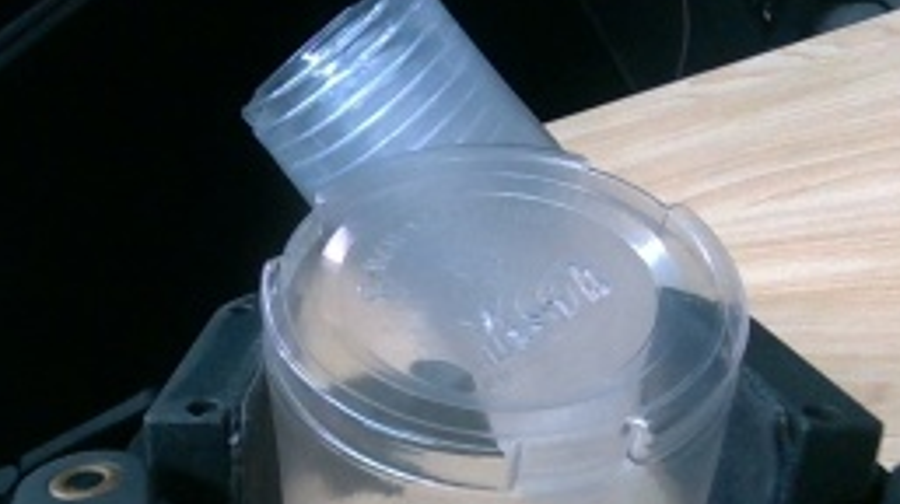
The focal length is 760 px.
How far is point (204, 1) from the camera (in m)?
1.10
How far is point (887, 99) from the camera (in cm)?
33.7
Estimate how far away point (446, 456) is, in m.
0.07
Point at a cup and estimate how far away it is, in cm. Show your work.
Position in the image: (386, 89)
Opposite edges: (307, 194), (477, 55)
Span in pixels = sqrt((477 - 307)^2 + (194 - 55)^2) = 220 px
True span: about 4.9 cm
Depth = focal length * true span / span in pixels = 760 * 4.9 / 220 = 16.9 cm
